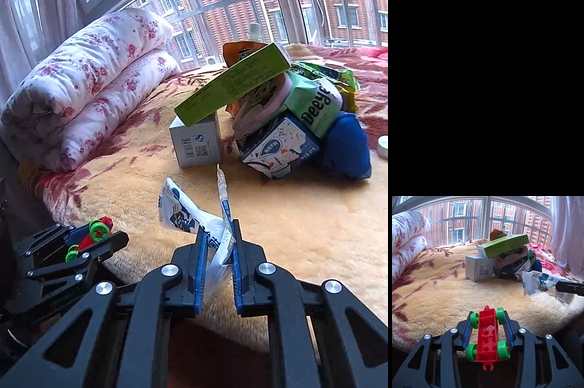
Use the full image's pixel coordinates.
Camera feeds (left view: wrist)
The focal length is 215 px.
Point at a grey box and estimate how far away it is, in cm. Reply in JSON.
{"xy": [196, 141], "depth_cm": 27.6}
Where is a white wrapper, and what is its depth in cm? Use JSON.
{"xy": [190, 217], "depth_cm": 14.1}
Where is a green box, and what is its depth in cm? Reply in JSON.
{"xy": [235, 85], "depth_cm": 20.3}
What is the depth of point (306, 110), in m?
0.197
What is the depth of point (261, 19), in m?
0.614
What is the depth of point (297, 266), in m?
0.147
